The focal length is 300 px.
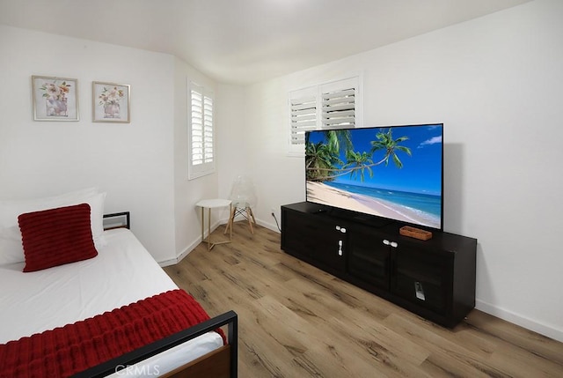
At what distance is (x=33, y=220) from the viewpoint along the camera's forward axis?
7.03 ft

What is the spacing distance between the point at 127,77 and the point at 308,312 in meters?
2.89

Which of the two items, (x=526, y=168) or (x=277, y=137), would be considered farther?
(x=277, y=137)

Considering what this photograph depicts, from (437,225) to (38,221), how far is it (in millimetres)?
3046

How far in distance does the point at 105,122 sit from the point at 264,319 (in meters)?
2.45

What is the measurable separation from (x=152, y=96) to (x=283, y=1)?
5.95 ft

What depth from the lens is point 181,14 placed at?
232 centimetres

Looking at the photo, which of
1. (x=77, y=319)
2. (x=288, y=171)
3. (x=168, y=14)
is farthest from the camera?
(x=288, y=171)

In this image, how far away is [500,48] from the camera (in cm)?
230

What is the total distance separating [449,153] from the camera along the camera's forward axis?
262 cm

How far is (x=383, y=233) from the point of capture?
8.77ft

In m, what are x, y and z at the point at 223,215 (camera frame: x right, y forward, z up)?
(-0.99, 5.13, -0.45)

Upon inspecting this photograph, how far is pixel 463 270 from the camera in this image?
2299 mm

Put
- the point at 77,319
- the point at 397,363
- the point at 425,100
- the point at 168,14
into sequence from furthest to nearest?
the point at 425,100 > the point at 168,14 > the point at 397,363 > the point at 77,319

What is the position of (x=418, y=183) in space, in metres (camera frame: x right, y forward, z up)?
(1.17, 2.55, 0.05)

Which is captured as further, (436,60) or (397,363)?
(436,60)

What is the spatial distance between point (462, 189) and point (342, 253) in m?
1.22

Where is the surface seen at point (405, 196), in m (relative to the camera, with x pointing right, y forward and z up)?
(1.10, 2.65, -0.07)

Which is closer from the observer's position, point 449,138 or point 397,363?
point 397,363

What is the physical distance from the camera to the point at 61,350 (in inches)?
47.2

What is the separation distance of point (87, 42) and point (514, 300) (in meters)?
4.34

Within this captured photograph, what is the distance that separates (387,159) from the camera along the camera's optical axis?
2770mm

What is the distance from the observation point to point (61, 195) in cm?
270
